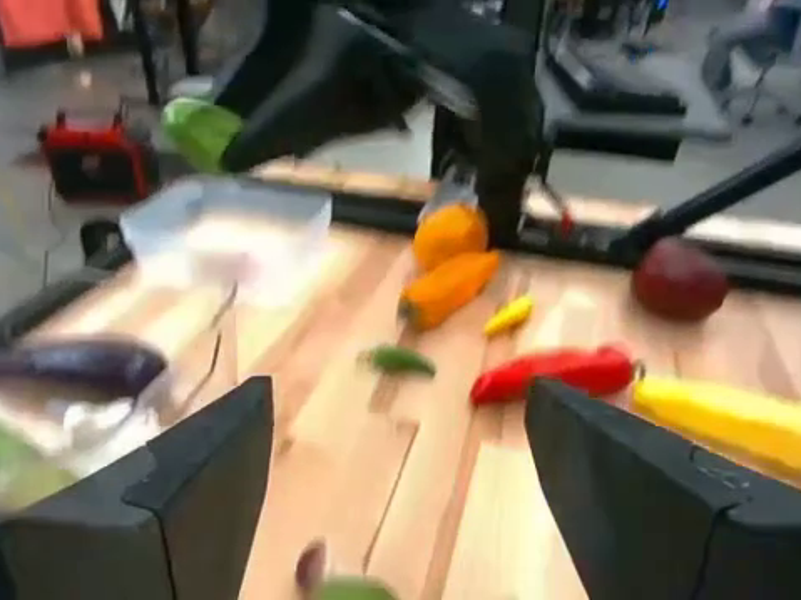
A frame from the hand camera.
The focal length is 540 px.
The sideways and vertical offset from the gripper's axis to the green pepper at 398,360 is 2.6 cm right and 13.7 cm down.
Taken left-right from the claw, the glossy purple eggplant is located 18.7 cm left.
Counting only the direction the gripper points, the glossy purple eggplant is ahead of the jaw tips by 25.8 cm.
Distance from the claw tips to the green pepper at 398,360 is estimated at 33.1 cm.
